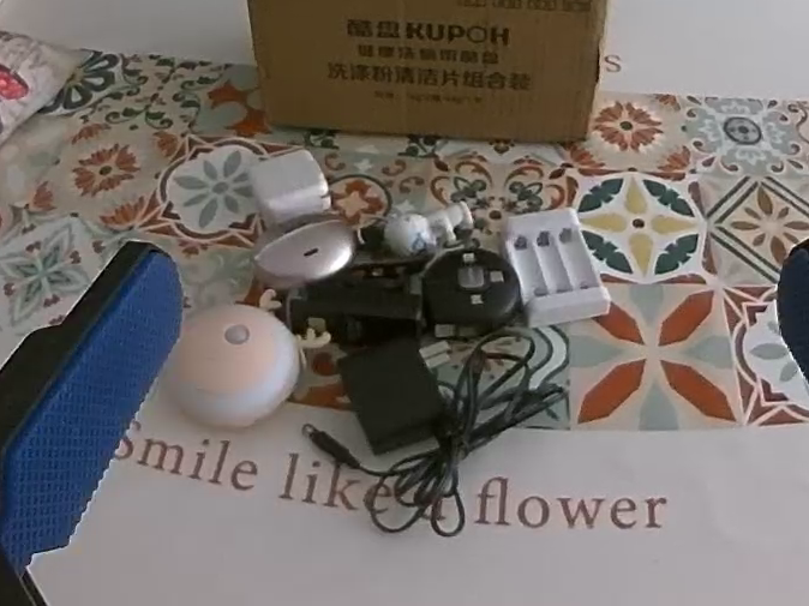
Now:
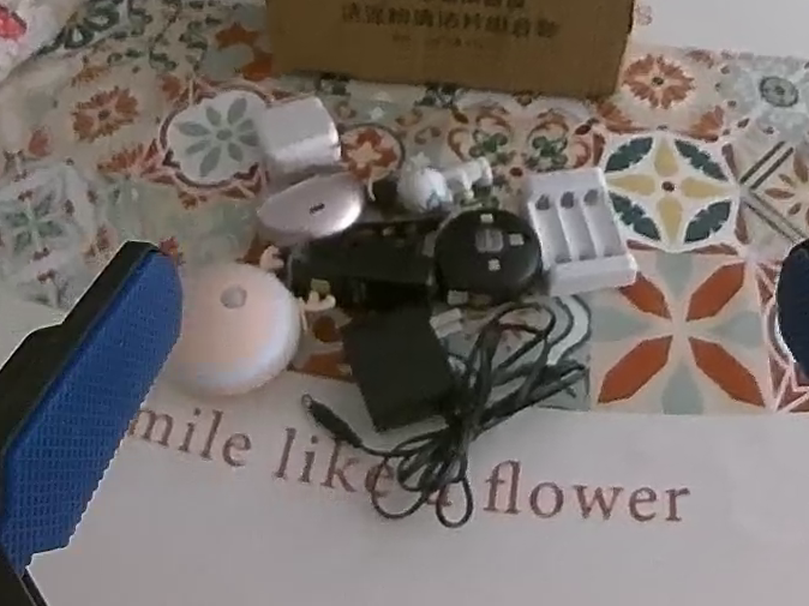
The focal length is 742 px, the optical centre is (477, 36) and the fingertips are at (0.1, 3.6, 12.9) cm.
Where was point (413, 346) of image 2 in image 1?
[405, 373]
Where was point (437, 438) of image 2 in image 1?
[430, 457]
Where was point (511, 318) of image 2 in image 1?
[494, 347]
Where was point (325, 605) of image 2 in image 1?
out of view
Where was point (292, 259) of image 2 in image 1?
[289, 300]
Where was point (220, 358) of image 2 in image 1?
[225, 390]
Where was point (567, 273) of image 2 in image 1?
[545, 305]
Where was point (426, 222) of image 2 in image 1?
[413, 263]
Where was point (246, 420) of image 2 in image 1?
[252, 448]
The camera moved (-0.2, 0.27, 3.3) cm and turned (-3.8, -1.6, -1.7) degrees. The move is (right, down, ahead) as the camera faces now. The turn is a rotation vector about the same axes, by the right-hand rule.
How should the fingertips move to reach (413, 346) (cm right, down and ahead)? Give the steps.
Same point in image 1: (405, 373)
Lens distortion: too large to triangulate
Depth by eye ≈ 30.9 cm
Right of the camera ≈ -2.9 cm
Down from the camera ≈ 13.8 cm
Offset = (right, down, depth) - fingertips = (-2.9, 13.8, 30.9) - (0.1, 3.6, 12.9) = (-3.0, 10.2, 18.0) cm
Between the fingers? no
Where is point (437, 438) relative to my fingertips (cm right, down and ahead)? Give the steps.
Same point in image 1: (430, 457)
Lens distortion: too large to triangulate
Depth by eye ≈ 28.0 cm
Right of the camera ≈ -1.7 cm
Down from the camera ≈ 17.0 cm
Offset = (right, down, depth) - fingertips = (-1.7, 17.0, 28.0) - (0.1, 3.6, 12.9) = (-1.8, 13.4, 15.1) cm
Between the fingers? no
